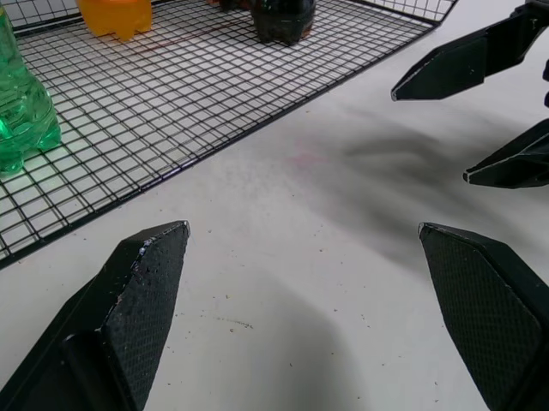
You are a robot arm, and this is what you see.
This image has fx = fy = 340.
How far is the spot at <257, 365> away from the spot at <267, 191>, in metres? Just the number. 0.091
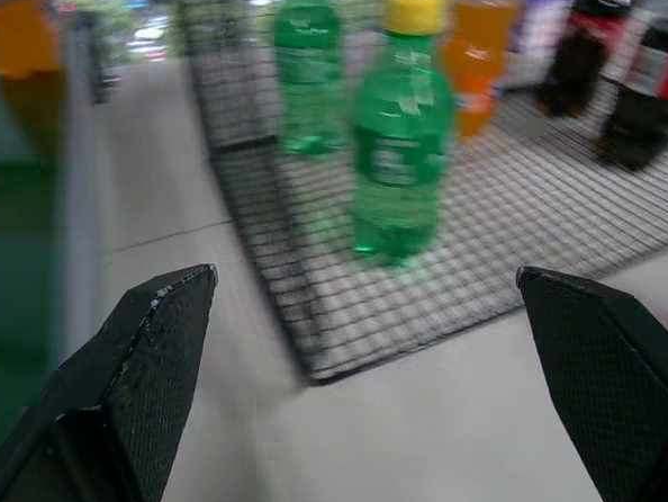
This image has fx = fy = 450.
How far is the spot at <328, 449> away from the spot at <175, 230>, in metres? Just the number. 0.199
